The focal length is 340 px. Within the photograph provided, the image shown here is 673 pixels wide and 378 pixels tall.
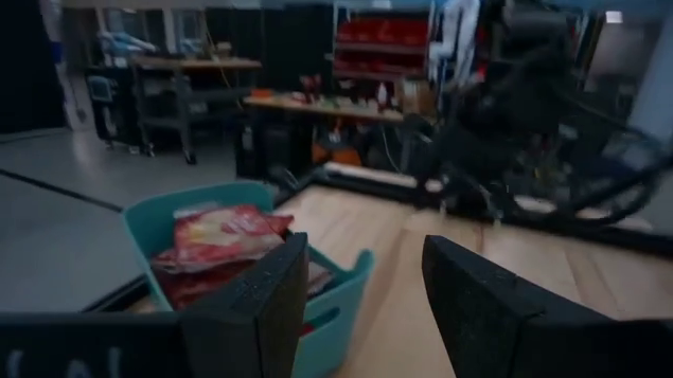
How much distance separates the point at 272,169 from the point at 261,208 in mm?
2708

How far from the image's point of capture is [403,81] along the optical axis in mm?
3059

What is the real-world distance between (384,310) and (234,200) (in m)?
0.24

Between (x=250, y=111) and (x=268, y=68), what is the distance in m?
1.02

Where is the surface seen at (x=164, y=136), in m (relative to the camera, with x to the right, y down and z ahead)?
(-1.900, -0.586, 3.801)

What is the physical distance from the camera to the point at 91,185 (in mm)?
2846

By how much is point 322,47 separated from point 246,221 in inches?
165.20

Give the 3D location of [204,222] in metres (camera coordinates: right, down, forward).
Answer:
(-0.151, 0.039, 0.390)

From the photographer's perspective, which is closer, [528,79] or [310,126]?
[528,79]

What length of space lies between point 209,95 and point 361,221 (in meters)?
3.50

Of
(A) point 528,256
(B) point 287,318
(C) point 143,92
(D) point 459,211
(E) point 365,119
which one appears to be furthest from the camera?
(C) point 143,92

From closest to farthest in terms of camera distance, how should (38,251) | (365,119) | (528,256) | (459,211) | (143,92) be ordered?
1. (528,256)
2. (459,211)
3. (38,251)
4. (365,119)
5. (143,92)

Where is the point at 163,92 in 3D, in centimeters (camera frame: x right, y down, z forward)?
(-181.5, -101.3, 360.8)

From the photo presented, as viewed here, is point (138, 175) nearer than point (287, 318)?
No

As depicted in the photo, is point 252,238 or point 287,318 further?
point 252,238

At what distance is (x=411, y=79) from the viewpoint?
2.99m

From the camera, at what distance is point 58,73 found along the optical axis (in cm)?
397.2

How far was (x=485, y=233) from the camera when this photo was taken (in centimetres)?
62.0

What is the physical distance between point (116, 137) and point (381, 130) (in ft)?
9.55

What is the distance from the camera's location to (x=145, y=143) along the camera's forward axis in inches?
144.73

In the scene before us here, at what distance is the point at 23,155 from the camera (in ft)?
11.36

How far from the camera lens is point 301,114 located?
3210mm

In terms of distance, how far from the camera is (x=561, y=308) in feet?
0.20
